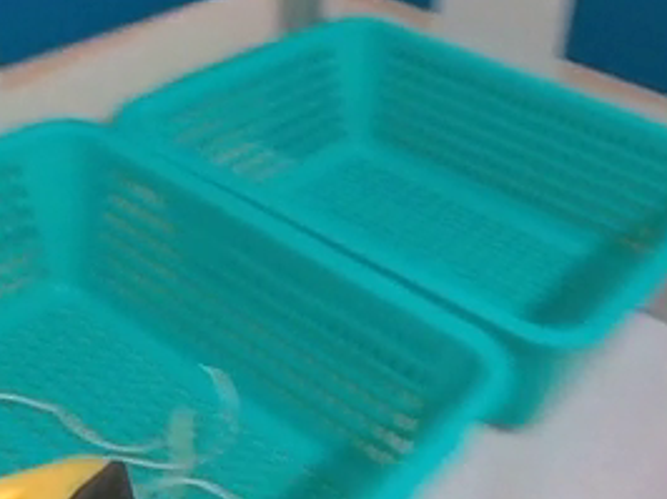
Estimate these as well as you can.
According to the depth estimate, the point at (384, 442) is 52.7 cm from the camera.
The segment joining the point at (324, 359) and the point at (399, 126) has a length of 30.8 cm.
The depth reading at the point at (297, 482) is 53.7 cm.
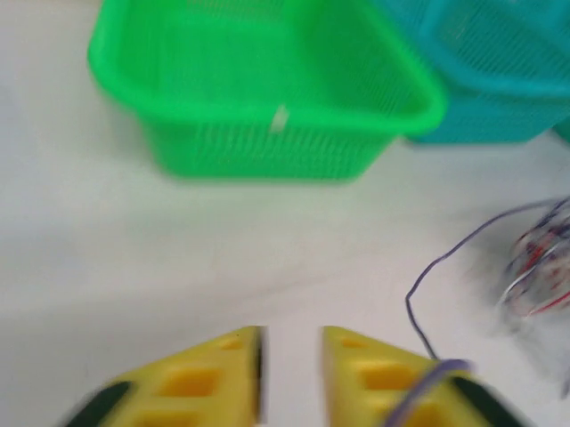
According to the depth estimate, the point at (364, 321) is 24.9 cm from the camera.
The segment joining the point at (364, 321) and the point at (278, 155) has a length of 13.7 cm.
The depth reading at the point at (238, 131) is 23.2 cm.
